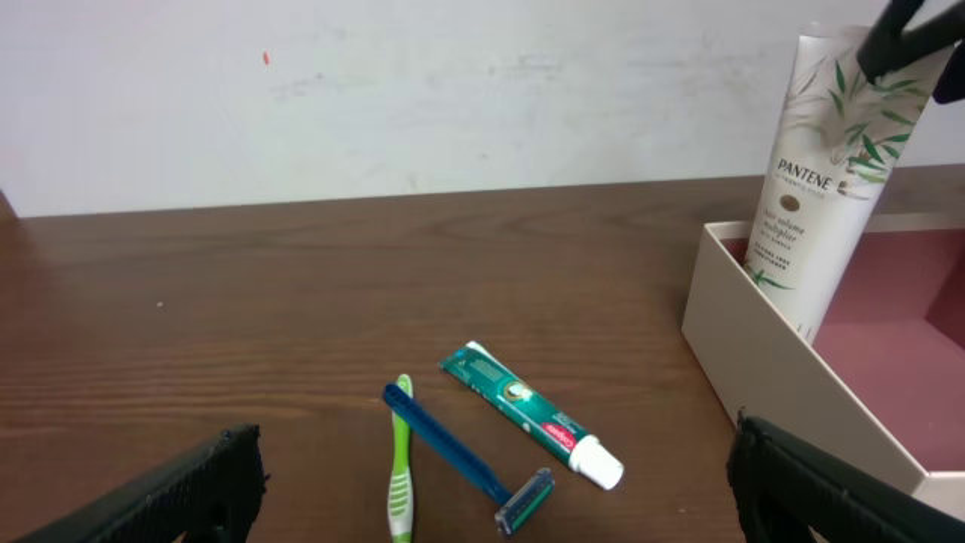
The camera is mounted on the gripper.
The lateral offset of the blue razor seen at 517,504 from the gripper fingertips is 1.6 centimeters right.
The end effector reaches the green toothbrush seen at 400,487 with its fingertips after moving 4.4 centimeters left, 13.7 centimeters down and 10.5 centimeters forward.
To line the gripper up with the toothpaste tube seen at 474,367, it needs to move 0.8 centimeters left.
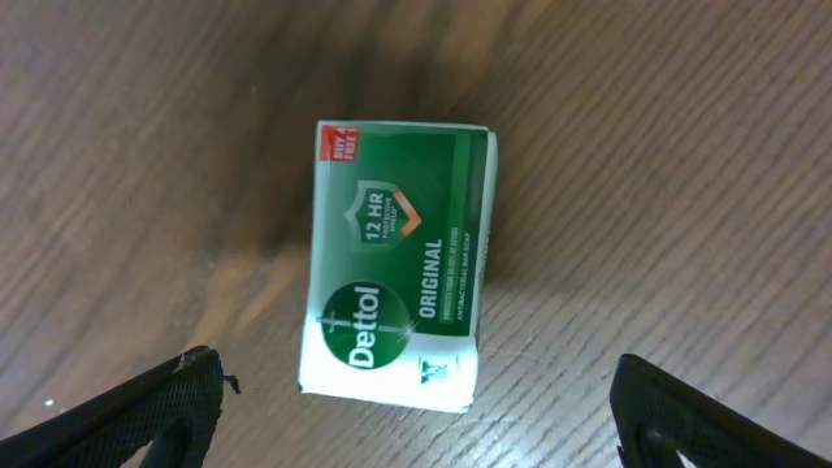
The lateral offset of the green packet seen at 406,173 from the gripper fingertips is 0.2 centimeters left.
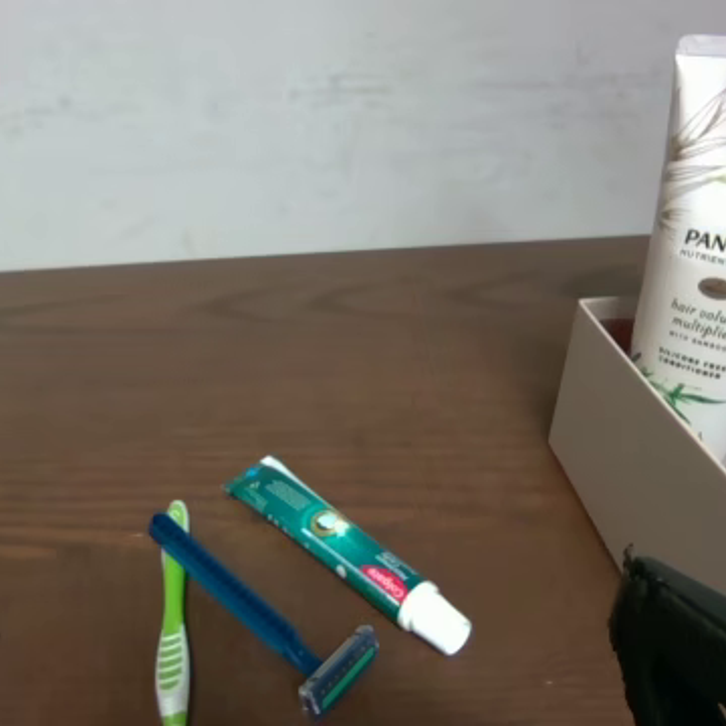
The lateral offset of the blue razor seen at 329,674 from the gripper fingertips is 1.7 centimeters right.
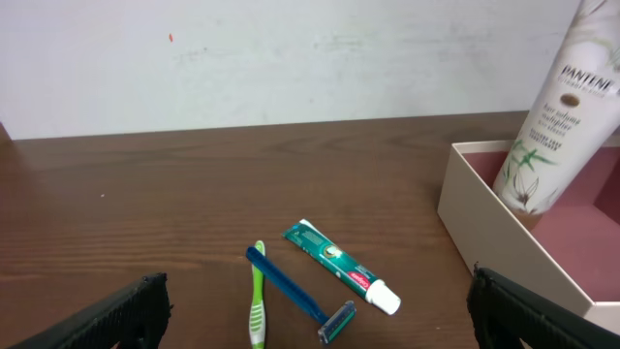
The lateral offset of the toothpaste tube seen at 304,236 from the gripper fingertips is 0.8 centimeters left.
